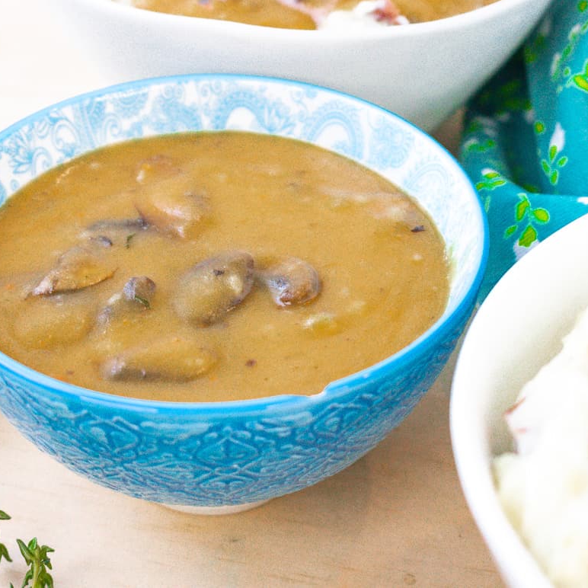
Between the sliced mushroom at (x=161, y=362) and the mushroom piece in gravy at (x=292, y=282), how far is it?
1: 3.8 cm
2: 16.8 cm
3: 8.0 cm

1

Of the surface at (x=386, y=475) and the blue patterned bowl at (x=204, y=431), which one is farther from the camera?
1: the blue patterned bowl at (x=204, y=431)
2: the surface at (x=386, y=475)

2

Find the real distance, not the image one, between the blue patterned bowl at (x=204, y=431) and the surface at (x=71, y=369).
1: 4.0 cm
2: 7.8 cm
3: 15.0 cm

1

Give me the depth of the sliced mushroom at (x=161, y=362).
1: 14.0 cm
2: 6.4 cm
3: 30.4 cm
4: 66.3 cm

3

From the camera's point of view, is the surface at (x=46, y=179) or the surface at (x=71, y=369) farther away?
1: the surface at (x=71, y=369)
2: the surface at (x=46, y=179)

2

